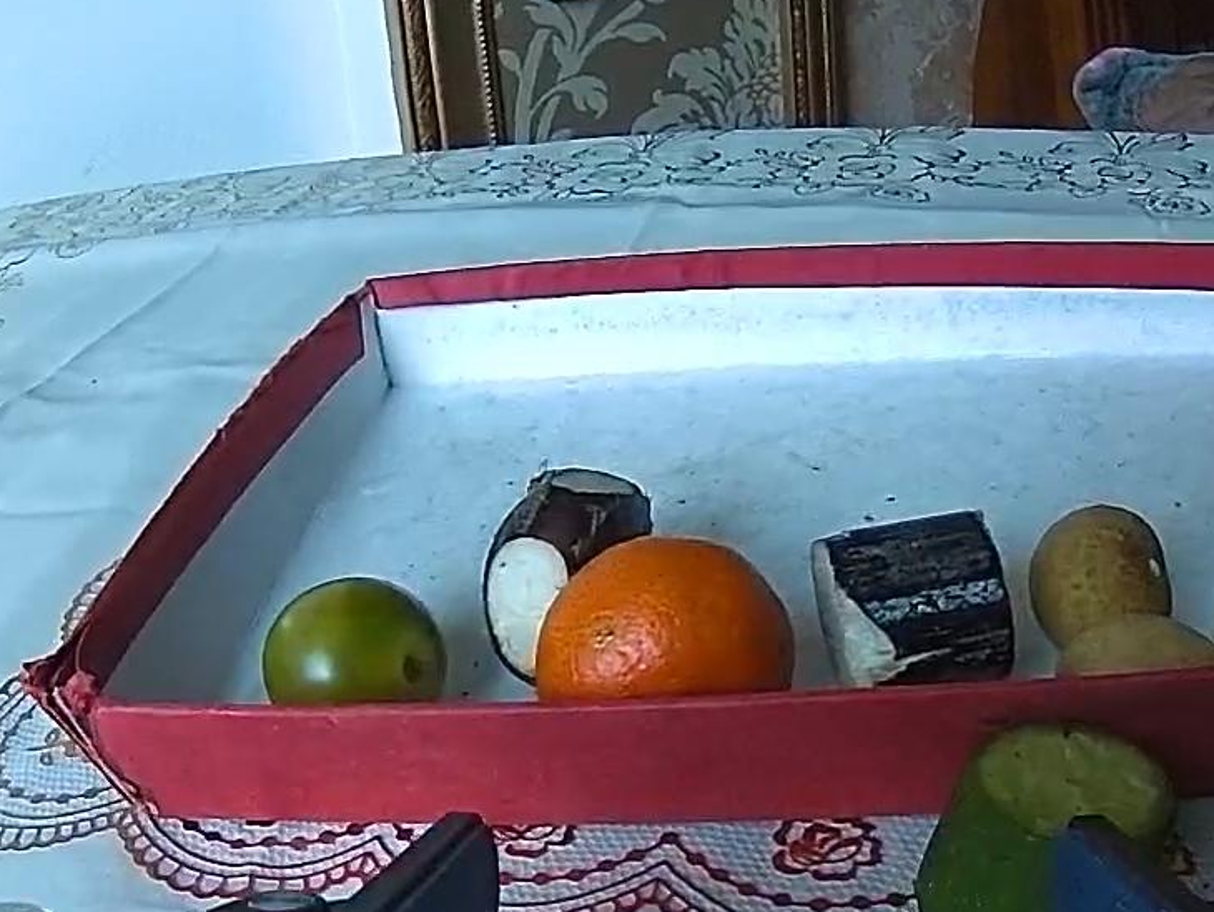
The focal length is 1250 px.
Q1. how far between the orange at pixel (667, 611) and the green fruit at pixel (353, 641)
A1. As the crow flies, the orange at pixel (667, 611) to the green fruit at pixel (353, 641) is 0.06 metres.

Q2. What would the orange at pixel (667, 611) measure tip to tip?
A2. Measured end to end, the orange at pixel (667, 611) is approximately 0.04 metres.

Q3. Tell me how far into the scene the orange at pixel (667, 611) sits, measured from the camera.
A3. The orange at pixel (667, 611) appears at a camera distance of 0.20 metres.

